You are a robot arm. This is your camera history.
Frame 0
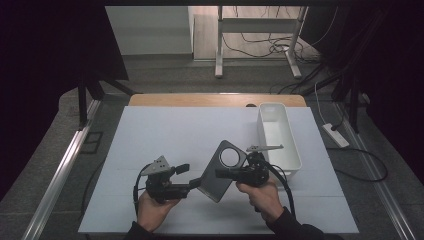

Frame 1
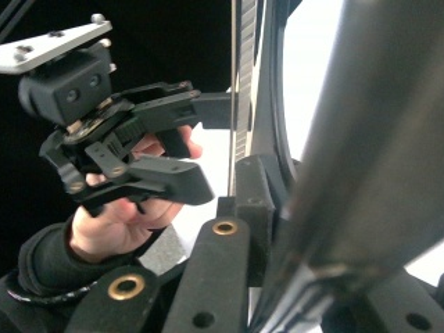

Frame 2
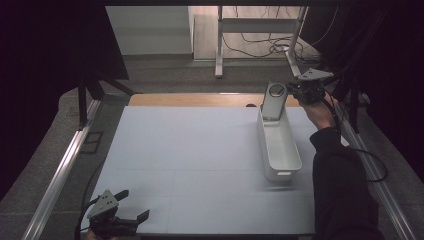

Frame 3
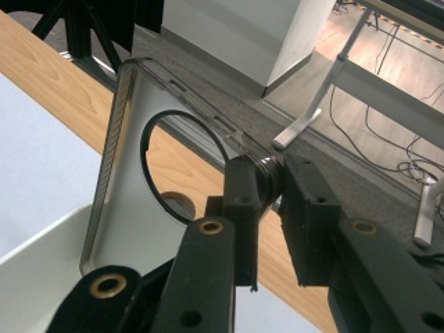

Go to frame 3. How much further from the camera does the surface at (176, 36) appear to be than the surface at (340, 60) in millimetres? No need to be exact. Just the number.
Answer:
427
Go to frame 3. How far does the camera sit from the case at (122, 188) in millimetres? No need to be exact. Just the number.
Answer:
162
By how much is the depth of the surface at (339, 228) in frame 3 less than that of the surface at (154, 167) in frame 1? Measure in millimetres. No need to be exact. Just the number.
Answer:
94
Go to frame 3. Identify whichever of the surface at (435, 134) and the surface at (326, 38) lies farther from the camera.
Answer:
surface at (326, 38)
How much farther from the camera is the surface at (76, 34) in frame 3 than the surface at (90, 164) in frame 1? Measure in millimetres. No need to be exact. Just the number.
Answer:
1247
